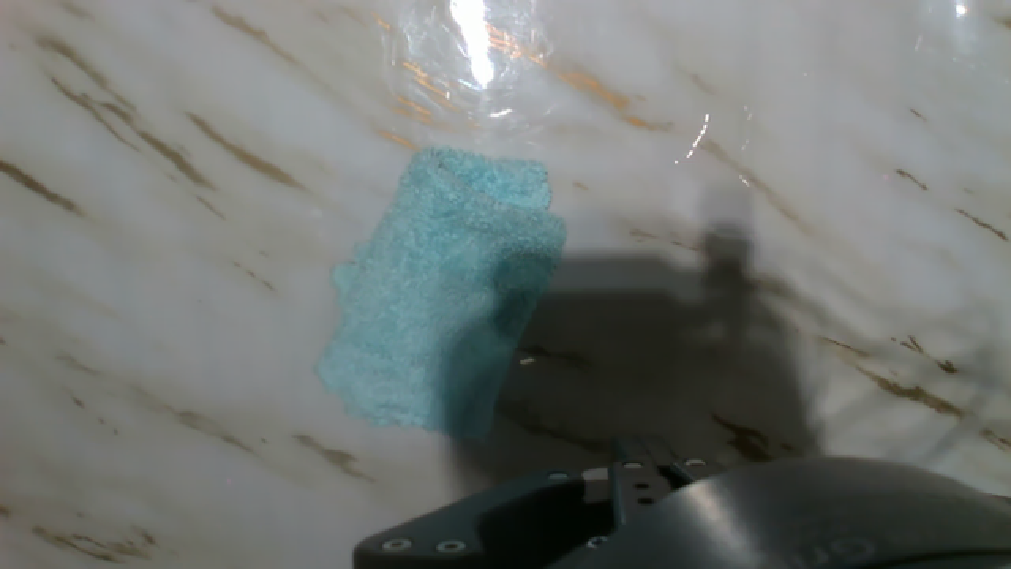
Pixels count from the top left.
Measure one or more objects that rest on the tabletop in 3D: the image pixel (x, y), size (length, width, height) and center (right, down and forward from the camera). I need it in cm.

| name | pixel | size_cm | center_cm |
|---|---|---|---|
| light blue towel | [435, 308] | [16.4, 11.0, 5.7] | [-3.8, 0.5, 39.3] |

